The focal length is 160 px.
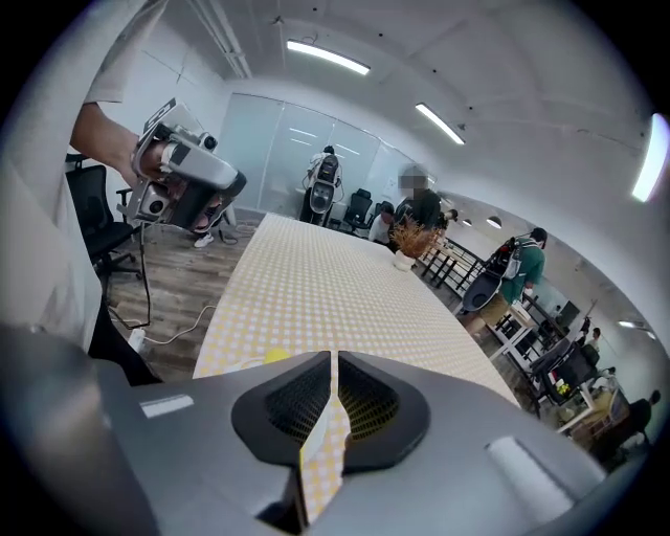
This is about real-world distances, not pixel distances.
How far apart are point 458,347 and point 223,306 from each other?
63.2cm

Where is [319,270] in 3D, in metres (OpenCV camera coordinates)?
(-0.045, 0.003, 0.477)

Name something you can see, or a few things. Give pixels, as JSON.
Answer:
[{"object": "corn cob", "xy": [274, 357]}]

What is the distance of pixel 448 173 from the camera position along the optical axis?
10.454ft

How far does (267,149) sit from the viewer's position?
93.37 inches

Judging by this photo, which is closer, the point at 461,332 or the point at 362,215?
the point at 461,332

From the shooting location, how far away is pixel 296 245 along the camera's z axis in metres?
0.56

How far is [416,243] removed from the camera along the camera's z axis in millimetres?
670

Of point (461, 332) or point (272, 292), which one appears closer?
point (272, 292)

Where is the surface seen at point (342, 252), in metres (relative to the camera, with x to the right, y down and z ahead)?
(0.034, -0.072, 0.665)

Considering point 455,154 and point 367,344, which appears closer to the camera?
point 367,344

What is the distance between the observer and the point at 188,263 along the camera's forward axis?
1161 mm

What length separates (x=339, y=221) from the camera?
328.6 centimetres

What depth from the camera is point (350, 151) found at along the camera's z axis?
2736mm

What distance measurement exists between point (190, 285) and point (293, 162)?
2729 mm

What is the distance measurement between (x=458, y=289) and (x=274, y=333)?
4090 millimetres

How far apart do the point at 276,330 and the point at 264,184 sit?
3.24m

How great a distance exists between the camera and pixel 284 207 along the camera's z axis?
301.8cm
